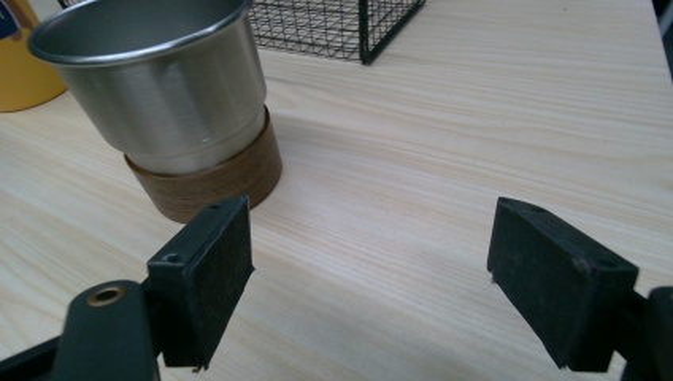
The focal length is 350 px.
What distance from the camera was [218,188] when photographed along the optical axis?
0.489 feet

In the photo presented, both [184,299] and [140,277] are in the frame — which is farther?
[140,277]

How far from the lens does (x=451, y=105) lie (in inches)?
8.43

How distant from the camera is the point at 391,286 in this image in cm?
13.4

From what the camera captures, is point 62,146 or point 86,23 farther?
point 62,146

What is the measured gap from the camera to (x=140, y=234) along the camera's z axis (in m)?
0.163

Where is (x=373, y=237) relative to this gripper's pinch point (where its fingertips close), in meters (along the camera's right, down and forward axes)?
(0.007, 0.014, 0.037)

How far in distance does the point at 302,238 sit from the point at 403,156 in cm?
7.2

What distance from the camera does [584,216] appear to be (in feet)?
0.484

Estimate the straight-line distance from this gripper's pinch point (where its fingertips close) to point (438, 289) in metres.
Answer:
0.047

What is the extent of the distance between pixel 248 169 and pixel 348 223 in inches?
2.00

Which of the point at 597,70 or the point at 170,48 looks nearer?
the point at 170,48

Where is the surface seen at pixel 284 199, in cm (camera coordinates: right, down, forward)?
(-2.5, 0.4, 17.0)

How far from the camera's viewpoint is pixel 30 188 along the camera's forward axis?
19.2 cm

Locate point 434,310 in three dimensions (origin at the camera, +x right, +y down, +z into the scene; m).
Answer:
(0.036, 0.044, 0.126)

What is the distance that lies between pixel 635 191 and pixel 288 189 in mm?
162

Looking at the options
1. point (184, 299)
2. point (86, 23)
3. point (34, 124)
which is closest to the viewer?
point (184, 299)

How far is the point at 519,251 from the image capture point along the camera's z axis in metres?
0.082

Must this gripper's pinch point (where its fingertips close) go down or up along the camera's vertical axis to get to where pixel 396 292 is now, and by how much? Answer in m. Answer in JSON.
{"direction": "down", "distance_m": 0.033}

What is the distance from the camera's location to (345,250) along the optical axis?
0.481ft

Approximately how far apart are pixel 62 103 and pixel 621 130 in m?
0.370

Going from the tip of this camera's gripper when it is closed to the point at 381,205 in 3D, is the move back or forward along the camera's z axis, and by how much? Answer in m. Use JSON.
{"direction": "forward", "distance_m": 0.049}

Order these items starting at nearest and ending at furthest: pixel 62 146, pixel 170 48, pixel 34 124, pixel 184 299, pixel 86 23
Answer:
pixel 184 299, pixel 170 48, pixel 86 23, pixel 62 146, pixel 34 124

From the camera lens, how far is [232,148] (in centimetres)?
14.4

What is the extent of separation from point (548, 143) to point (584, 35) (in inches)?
6.04

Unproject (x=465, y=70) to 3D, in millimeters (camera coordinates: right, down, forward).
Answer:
(92, -85, 243)
